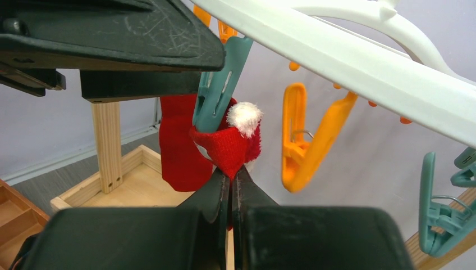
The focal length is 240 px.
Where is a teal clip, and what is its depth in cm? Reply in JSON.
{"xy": [219, 81], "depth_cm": 13.1}
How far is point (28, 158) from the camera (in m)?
0.599
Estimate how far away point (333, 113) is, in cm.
11.6
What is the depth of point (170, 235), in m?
0.032
